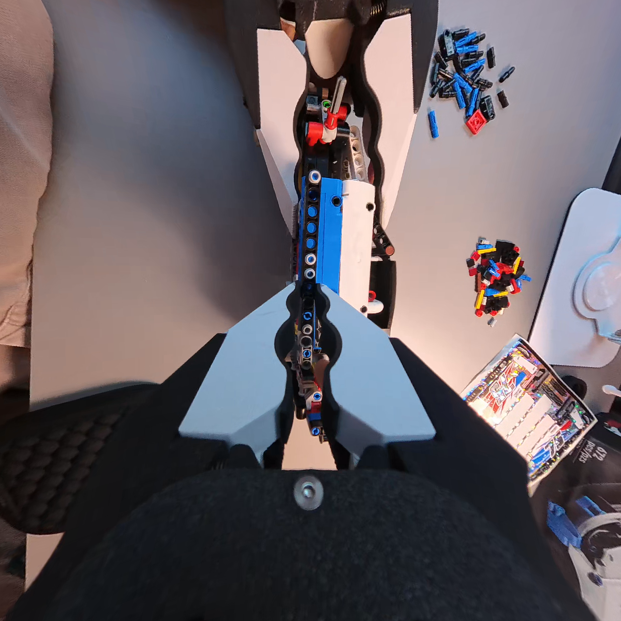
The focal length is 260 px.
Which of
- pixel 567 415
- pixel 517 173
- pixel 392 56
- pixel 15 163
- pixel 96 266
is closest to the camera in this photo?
pixel 392 56

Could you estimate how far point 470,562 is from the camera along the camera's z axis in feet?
0.14

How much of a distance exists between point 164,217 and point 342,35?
0.614ft

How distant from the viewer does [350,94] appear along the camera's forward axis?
0.17 metres

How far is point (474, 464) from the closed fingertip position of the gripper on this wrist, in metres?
0.11

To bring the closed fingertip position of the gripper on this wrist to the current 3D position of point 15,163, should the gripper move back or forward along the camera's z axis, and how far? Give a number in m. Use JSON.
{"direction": "forward", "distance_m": 0.027}

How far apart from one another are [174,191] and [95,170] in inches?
2.38

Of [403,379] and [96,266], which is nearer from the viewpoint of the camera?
[403,379]

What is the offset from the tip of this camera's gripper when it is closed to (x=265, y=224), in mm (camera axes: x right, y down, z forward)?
(-44, -69, 100)

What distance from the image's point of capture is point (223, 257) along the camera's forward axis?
0.25 meters

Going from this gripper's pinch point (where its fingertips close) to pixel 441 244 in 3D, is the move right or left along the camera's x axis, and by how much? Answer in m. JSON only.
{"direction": "right", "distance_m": 0.148}

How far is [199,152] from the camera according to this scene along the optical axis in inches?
9.00

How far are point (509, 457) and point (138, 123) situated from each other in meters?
0.31

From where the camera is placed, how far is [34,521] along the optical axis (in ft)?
0.81

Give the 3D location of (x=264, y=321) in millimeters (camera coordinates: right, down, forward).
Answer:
(-18, 4, 103)

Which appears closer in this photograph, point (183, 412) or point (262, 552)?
point (262, 552)

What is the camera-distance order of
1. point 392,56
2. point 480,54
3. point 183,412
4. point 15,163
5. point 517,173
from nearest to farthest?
point 183,412
point 392,56
point 15,163
point 480,54
point 517,173

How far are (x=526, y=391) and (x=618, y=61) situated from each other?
0.39m

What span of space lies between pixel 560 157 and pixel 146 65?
430 mm

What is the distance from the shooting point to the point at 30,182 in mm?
194

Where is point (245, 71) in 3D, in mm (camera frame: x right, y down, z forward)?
(-33, -121, 132)

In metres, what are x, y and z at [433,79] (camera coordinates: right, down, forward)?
(0.119, -0.224, 0.252)

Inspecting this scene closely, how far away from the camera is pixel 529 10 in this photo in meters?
0.26

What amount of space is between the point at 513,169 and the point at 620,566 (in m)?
0.49

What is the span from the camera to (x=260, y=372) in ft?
0.26

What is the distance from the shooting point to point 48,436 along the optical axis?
0.23 meters

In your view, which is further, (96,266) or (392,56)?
(96,266)
